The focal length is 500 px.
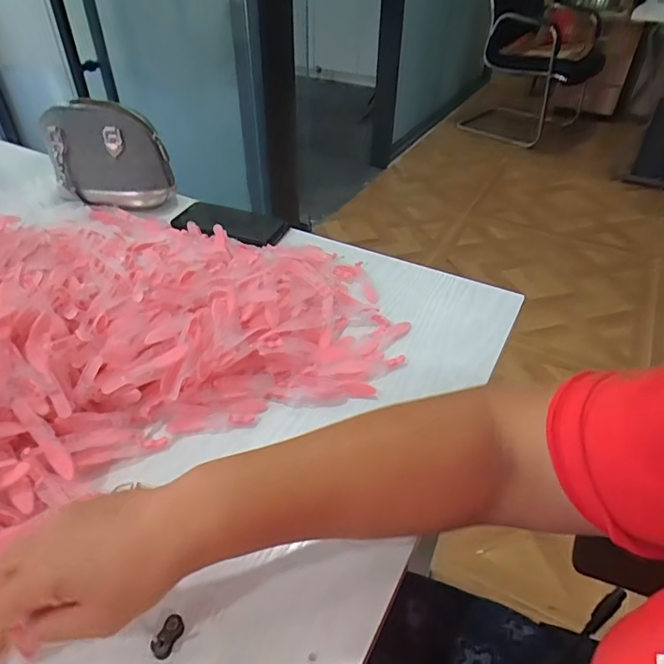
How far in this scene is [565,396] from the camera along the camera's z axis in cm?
29.1

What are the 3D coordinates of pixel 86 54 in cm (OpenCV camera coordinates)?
(-95.5, -107.9, 195.7)

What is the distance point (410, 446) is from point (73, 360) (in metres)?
0.312

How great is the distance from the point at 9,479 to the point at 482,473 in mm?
335

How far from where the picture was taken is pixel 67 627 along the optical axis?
0.909 feet

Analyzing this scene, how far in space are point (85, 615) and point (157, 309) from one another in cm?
29.8

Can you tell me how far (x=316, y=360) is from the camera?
50.2 cm

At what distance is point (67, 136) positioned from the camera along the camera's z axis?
714 millimetres

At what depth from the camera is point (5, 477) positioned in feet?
1.206

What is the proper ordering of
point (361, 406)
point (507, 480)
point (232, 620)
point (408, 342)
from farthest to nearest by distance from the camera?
point (408, 342)
point (361, 406)
point (232, 620)
point (507, 480)

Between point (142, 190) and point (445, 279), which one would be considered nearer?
point (445, 279)

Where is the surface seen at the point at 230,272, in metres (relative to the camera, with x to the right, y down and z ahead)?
(-0.115, -0.068, 0.569)

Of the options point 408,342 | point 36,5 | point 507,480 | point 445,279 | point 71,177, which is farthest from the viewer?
point 36,5

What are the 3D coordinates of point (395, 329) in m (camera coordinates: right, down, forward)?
(0.071, -0.002, 0.563)

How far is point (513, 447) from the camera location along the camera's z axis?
30.3 centimetres

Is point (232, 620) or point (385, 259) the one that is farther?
point (385, 259)

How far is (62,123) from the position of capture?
2.300 feet

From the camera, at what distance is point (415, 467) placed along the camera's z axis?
31.0 centimetres

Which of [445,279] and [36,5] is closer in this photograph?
[445,279]

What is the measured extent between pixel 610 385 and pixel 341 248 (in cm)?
48.6

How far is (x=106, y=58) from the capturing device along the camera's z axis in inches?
81.42

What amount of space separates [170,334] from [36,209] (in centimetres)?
46.0

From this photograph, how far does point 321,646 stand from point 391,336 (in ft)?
1.026
